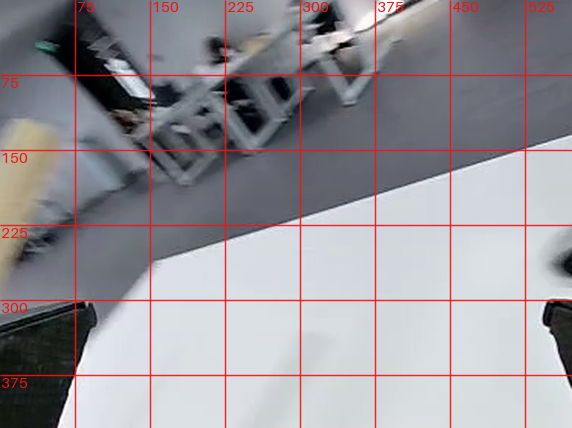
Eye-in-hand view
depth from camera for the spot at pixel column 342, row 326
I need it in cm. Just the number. 35.8
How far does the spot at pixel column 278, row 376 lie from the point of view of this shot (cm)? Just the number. 35.9
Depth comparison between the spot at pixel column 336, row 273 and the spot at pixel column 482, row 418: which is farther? spot at pixel column 336, row 273
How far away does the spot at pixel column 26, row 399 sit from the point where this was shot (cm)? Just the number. 7.6
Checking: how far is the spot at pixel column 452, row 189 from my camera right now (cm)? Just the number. 42.1
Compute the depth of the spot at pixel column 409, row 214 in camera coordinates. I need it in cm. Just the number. 43.4
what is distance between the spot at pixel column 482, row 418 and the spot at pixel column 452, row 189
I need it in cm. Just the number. 24.4
